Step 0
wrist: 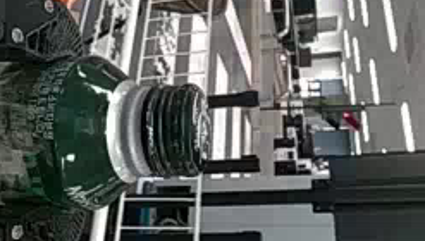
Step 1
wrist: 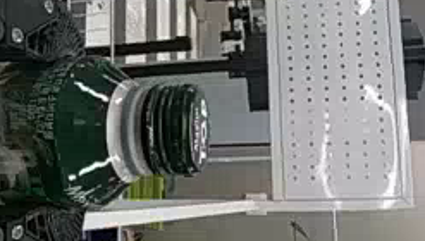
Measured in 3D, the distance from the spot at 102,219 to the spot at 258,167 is 187 cm.
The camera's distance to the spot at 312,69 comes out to 55 cm.
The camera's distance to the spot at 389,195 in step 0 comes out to 113 cm.
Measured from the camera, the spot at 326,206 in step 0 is 118 cm away.
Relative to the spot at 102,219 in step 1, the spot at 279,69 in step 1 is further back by 21 cm.
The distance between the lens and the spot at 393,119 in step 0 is 643 cm.
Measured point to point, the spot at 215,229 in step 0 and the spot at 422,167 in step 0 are 117 cm apart.
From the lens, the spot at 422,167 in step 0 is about 117 cm away.
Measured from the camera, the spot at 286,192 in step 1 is 53 cm away.
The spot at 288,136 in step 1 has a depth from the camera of 54 cm.
